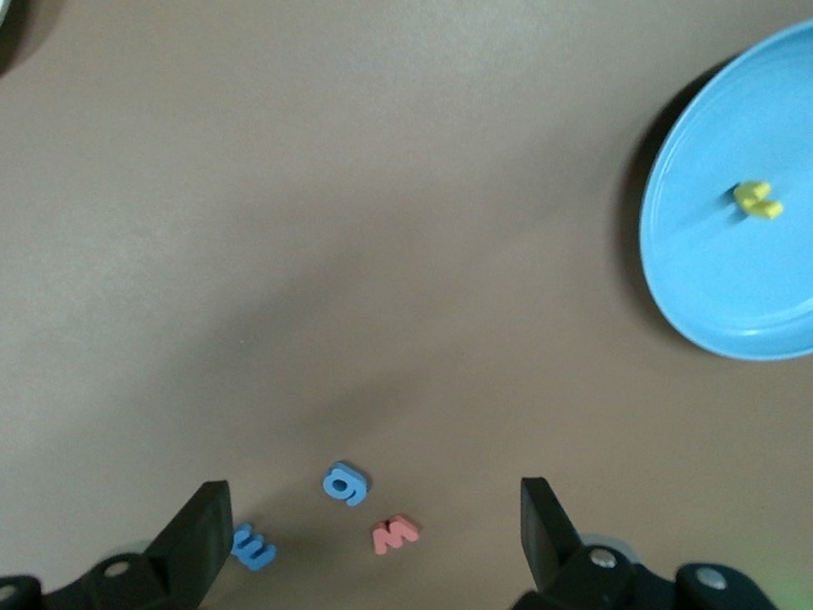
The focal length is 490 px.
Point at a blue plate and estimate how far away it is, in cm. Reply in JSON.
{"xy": [723, 281], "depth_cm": 31.9}
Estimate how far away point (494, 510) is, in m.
0.380
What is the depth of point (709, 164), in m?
0.294
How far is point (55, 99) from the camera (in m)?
0.270
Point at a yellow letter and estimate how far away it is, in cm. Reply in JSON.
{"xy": [759, 200], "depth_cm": 28.5}
